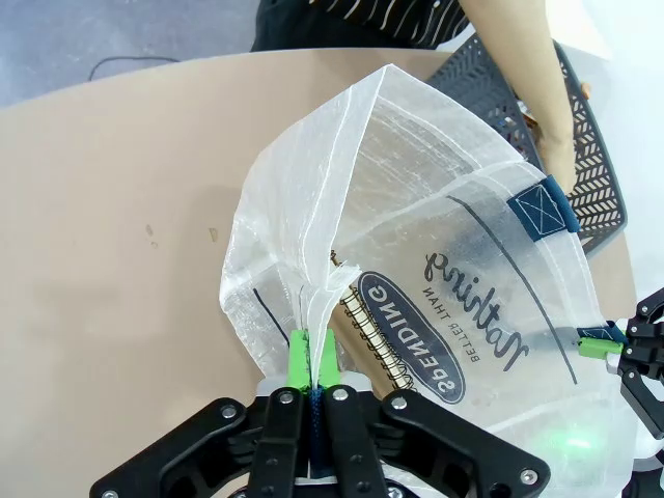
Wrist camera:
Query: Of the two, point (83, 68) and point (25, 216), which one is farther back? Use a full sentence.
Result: Of point (83, 68) and point (25, 216), the one farther from the camera is point (83, 68).
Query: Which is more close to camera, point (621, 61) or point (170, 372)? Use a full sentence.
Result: Weighing point (621, 61) against point (170, 372) for camera distance, the nearer is point (170, 372).
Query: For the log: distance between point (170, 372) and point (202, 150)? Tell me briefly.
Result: As the crow flies, point (170, 372) to point (202, 150) is 21.3 centimeters.
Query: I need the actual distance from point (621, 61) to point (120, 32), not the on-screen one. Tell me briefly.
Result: Going straight from point (621, 61) to point (120, 32) covers 194.3 centimeters.
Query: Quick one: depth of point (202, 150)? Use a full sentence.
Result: The distance from the camera to point (202, 150) comes out to 34.0 centimeters.
